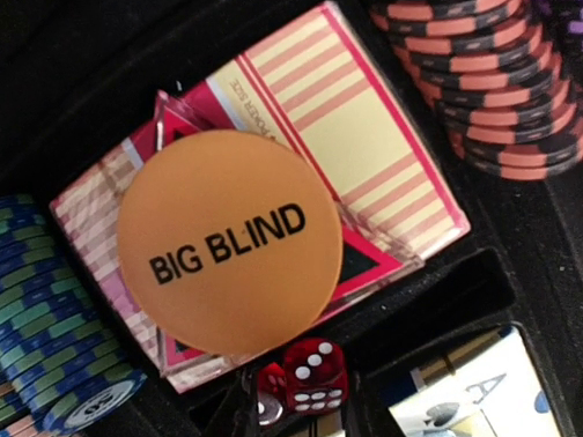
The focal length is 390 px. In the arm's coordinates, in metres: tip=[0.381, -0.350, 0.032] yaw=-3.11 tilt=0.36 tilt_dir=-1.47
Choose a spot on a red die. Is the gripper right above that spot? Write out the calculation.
Red die: pixel (314, 364)
Spot straight below the gripper: (303, 386)
Error right in the image ≈ 0.002 m
Error up in the image ≈ 0.006 m
Image right, in the arm's axes = (cos(yaw), sin(yaw)) = (cos(-3.11), sin(-3.11)) = (-1.000, -0.032)
Image up, in the arm's axes = (-sin(yaw), cos(yaw)) = (0.032, -1.000)
Move = error right × image right + error up × image up = 0.002 × (-1.000, -0.032) + 0.006 × (0.032, -1.000) = (-0.002, -0.006) m
New position = tip + move = (0.381, -0.350) + (-0.002, -0.006) = (0.379, -0.356) m
Length of the move = √((-0.002)² + (-0.006)²) = 0.006 m
Lined up (within 0.02 m)? 0.006 < 0.02, so yes
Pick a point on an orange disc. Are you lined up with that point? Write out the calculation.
Orange disc: pixel (229, 223)
Spot straight below the gripper: (303, 386)
Error right in the image ≈ -0.015 m
Error up in the image ≈ 0.047 m
Image right, in the arm's axes = (cos(yaw), sin(yaw)) = (cos(-3.11), sin(-3.11)) = (-1.000, -0.032)
Image up, in the arm's axes = (-sin(yaw), cos(yaw)) = (0.032, -1.000)
Move = error right × image right + error up × image up = -0.015 × (-1.000, -0.032) + 0.047 × (0.032, -1.000) = (0.017, -0.047) m
New position = tip + move = (0.381, -0.350) + (0.017, -0.047) = (0.398, -0.397) m
Length of the move = √(0.017² + (-0.047)²) = 0.050 m
Lined up (within 0.02 m)? 0.050 ≥ 0.02, so no
